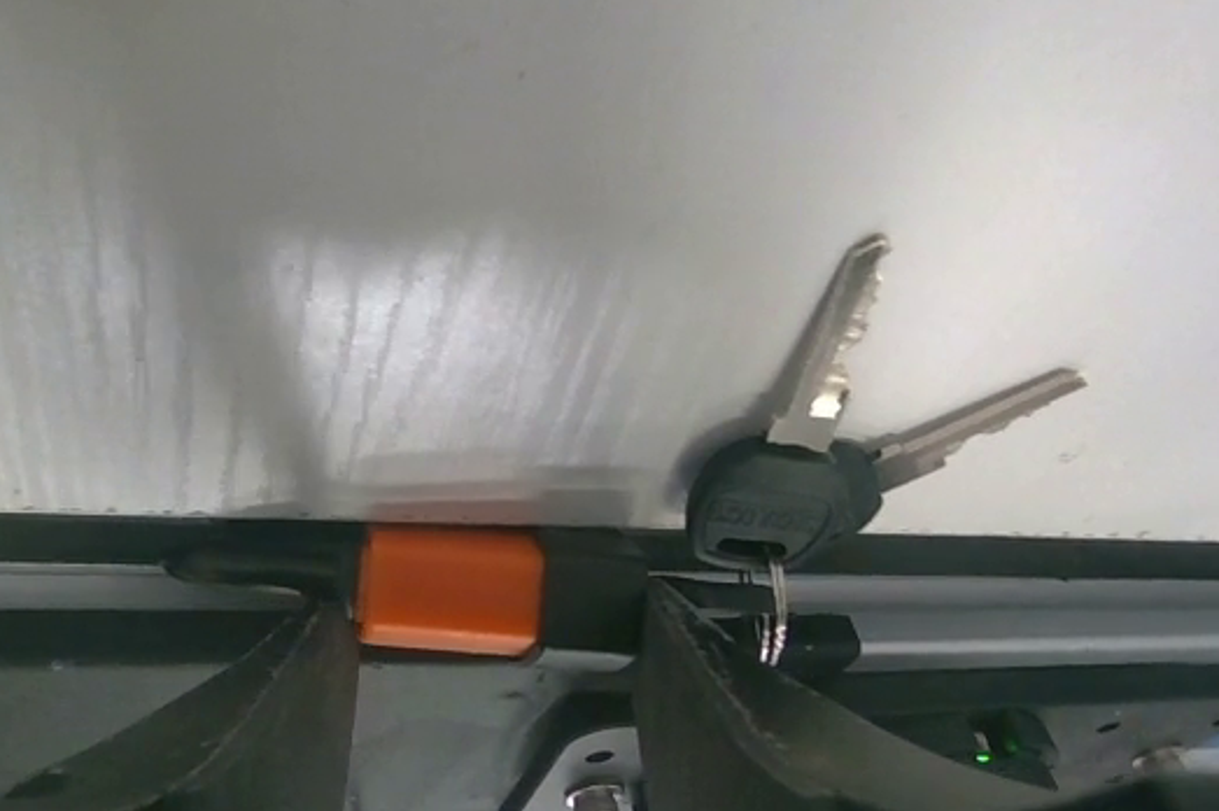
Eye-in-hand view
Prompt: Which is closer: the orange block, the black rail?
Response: The orange block

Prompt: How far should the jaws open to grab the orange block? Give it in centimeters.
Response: Approx. 1.9 centimeters

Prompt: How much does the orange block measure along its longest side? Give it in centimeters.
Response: Approx. 2.7 centimeters

